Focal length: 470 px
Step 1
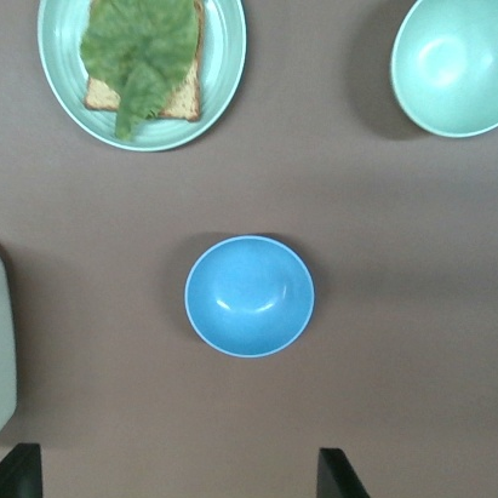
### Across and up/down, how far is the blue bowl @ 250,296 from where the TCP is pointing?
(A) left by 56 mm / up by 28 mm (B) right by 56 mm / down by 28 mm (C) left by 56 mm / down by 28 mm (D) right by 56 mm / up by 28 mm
(D)

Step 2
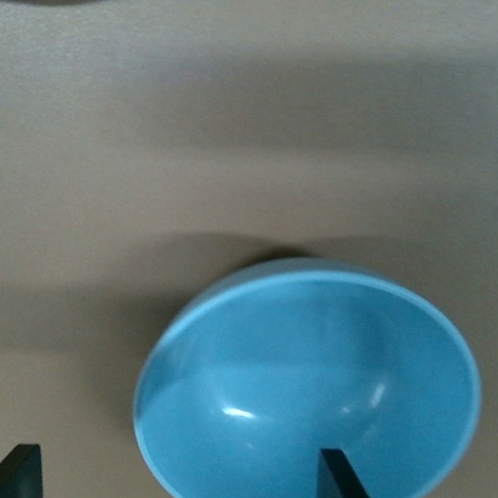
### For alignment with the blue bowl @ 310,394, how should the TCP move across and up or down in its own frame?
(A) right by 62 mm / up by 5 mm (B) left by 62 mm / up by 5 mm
(A)

